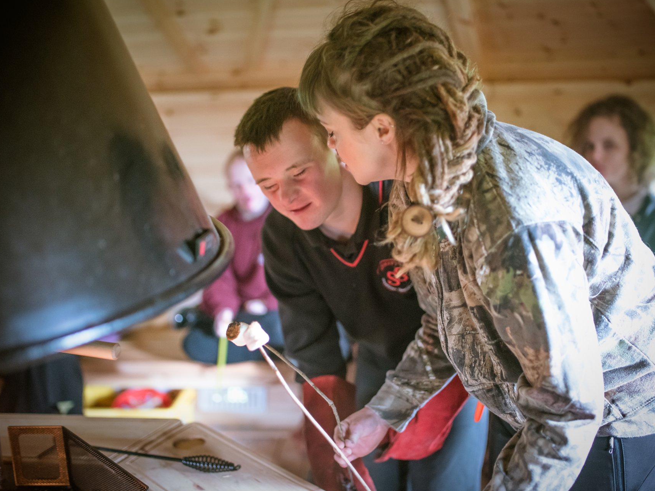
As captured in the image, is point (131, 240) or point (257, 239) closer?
point (131, 240)

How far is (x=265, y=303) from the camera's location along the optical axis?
2777 millimetres

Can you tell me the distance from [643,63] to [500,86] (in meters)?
0.70

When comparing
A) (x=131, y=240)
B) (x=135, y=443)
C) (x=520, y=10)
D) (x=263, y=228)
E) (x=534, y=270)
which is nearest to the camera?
(x=131, y=240)

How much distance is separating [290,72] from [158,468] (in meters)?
2.51

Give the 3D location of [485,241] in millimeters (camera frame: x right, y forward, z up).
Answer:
(201, 656, 5)

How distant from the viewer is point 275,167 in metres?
1.12

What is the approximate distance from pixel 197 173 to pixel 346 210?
2.31 metres

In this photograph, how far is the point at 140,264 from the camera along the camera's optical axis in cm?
49

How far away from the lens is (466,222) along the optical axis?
27.2 inches

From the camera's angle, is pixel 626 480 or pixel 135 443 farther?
pixel 135 443

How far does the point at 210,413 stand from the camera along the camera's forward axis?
2.69m

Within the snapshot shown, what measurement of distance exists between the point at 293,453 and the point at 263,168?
4.41 ft

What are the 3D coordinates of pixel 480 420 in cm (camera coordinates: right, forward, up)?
(42, 140, -48)

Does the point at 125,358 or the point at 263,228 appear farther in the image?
the point at 125,358

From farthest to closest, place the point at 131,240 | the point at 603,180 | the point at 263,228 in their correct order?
the point at 263,228, the point at 603,180, the point at 131,240

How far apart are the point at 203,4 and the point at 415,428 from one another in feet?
7.79

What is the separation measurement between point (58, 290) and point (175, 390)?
8.15ft

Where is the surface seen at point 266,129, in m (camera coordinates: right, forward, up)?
(-0.13, 1.10, 0.25)

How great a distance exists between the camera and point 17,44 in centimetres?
44

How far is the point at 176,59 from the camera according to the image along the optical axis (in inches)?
123

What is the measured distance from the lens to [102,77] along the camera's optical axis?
1.66 feet

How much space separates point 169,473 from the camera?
104 cm
